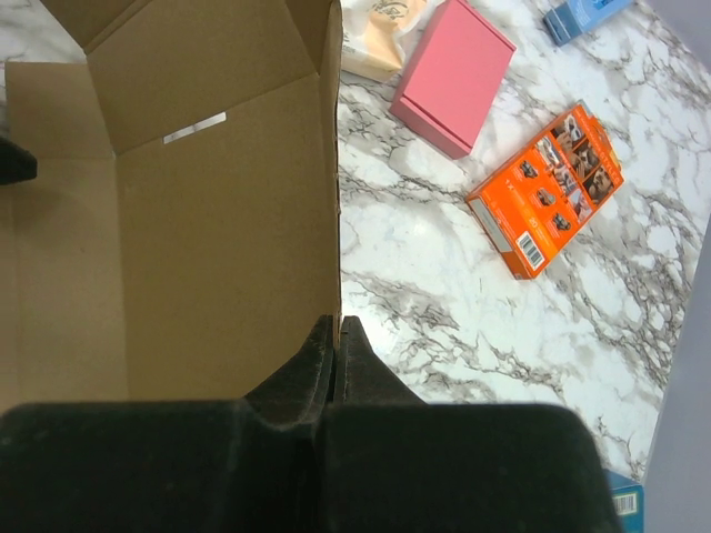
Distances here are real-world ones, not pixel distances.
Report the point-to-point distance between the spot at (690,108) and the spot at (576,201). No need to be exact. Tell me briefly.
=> Around 29 cm, point to point.
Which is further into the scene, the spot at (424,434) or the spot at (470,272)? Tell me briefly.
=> Farther: the spot at (470,272)
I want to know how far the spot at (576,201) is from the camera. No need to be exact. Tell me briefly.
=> Close to 44 cm.
